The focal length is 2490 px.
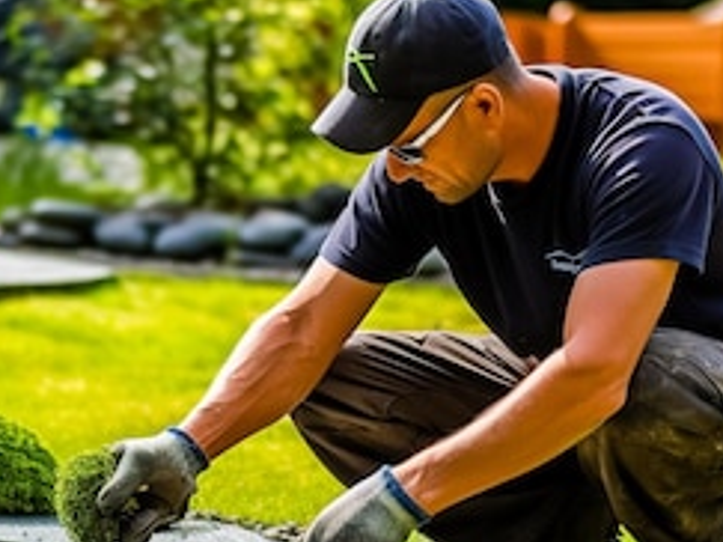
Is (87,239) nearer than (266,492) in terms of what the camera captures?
No

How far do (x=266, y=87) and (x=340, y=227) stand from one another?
6.49 metres

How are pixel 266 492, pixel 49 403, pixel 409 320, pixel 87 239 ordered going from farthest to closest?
pixel 87 239 → pixel 409 320 → pixel 49 403 → pixel 266 492

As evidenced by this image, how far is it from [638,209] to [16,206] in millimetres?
7867

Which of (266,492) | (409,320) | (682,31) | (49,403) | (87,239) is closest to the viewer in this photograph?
(266,492)

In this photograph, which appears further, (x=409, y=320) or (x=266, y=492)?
(x=409, y=320)

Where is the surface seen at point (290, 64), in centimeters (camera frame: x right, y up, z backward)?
(-32, 91, -1100)

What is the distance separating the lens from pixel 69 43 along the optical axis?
449 inches

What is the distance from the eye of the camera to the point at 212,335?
791 centimetres

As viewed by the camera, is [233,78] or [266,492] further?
[233,78]

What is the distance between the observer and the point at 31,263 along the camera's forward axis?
939 centimetres

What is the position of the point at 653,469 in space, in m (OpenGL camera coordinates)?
(0.49, -0.33, -4.19)

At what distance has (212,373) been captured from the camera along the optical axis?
7153 millimetres

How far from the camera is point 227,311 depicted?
27.9 feet

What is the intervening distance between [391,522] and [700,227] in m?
0.69

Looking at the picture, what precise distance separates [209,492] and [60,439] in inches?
26.9

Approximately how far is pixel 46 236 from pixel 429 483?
6.73 m

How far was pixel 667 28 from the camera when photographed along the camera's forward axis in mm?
21586

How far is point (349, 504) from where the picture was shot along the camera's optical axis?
3977 millimetres

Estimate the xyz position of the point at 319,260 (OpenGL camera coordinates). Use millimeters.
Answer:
(-75, 19, -4467)

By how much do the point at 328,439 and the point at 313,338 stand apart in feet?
0.90

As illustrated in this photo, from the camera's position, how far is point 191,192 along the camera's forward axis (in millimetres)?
11133

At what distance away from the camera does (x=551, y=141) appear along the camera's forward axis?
4213mm
